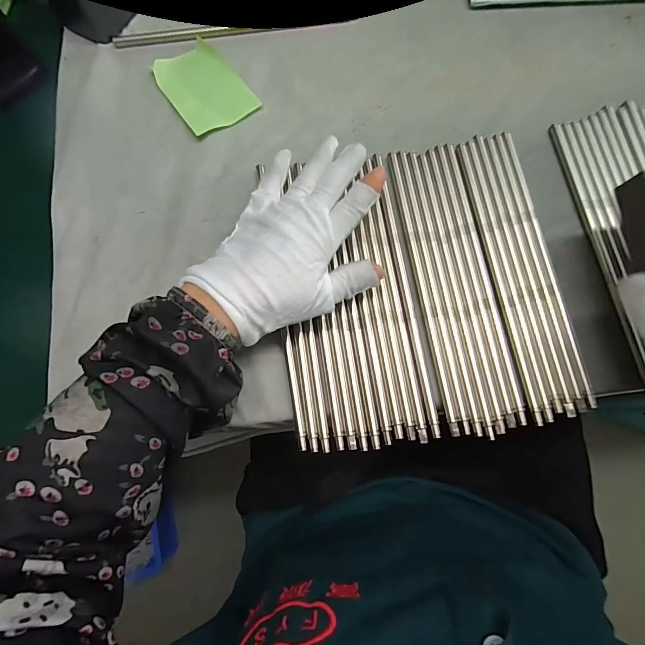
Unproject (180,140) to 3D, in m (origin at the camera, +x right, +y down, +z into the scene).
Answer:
(-0.123, -0.157, 0.325)

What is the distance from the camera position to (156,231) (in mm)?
305

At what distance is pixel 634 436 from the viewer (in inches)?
25.84

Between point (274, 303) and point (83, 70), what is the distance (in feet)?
1.040

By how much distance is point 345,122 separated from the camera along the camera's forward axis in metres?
0.331

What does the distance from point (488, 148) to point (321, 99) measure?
152mm

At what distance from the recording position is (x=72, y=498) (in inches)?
7.11

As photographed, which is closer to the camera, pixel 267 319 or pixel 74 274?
pixel 267 319

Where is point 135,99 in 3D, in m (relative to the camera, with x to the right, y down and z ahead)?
(-0.168, -0.201, 0.337)

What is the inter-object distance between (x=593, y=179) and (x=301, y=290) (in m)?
0.260

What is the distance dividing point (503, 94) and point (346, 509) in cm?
39.3

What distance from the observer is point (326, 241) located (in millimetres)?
251

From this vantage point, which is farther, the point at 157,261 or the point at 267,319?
the point at 157,261

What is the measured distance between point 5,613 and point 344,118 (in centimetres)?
38.0

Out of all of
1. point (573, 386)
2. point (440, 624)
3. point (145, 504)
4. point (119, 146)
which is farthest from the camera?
point (119, 146)

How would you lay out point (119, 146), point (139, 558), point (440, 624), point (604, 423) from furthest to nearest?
1. point (139, 558)
2. point (604, 423)
3. point (119, 146)
4. point (440, 624)

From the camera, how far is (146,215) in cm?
31.0

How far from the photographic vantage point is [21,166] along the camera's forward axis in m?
0.343

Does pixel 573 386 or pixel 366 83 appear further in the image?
pixel 366 83

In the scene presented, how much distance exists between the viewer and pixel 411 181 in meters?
0.307

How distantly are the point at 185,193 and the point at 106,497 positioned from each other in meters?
0.230

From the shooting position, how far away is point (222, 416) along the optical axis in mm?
228

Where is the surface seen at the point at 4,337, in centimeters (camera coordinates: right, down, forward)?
(-27.8, 1.3, 32.8)
